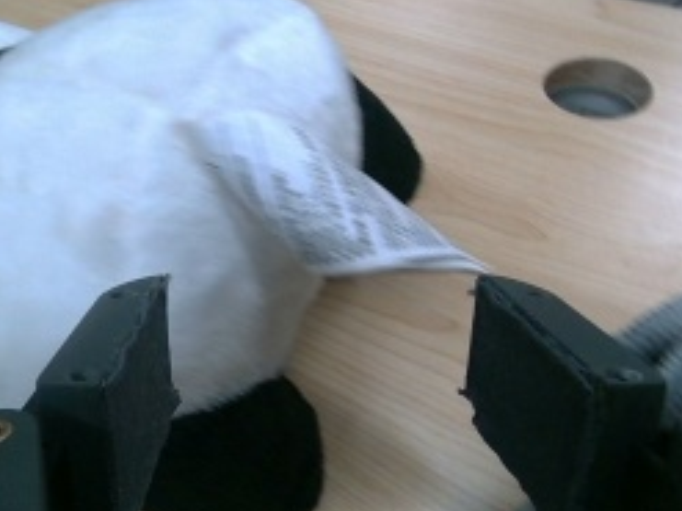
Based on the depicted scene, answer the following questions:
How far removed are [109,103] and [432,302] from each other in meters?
0.14

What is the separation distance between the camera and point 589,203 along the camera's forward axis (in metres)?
0.27

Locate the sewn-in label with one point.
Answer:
(316,203)

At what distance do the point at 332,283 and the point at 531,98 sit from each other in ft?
0.49

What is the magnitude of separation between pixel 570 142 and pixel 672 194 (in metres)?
0.05

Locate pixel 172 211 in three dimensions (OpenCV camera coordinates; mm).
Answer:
(-39, -10, 135)

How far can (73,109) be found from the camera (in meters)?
0.14

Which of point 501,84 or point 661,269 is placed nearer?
point 661,269

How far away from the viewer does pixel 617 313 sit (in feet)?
0.77

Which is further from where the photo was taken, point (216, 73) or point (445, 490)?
point (445, 490)

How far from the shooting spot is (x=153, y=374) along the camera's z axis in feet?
0.29

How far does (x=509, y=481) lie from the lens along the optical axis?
7.65 inches

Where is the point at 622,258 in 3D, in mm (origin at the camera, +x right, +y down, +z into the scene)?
(110, 2, 250)

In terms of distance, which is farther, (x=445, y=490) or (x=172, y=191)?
(x=445, y=490)

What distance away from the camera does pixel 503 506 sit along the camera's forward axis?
0.19m

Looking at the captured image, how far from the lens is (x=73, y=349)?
0.248ft

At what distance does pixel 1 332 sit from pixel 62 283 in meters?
0.02

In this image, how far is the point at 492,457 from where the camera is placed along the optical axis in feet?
0.66
